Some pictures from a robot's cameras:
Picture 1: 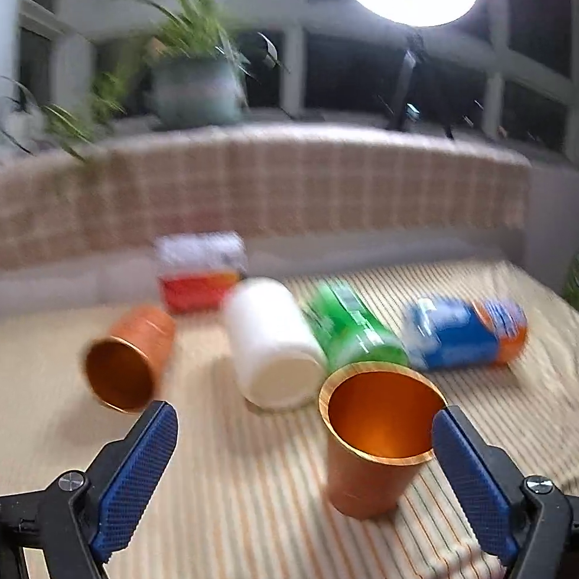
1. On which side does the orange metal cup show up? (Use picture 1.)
left
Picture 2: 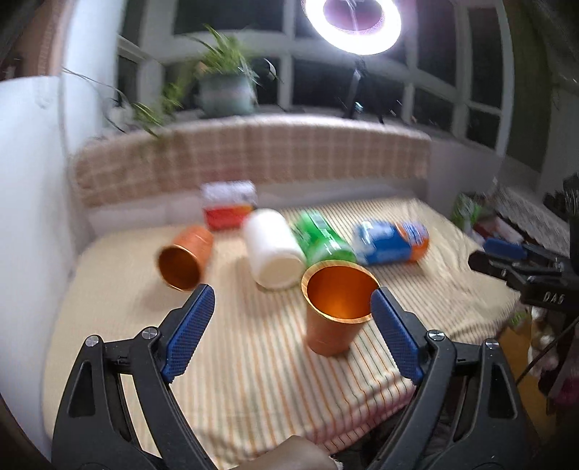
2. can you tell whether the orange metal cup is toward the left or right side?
left
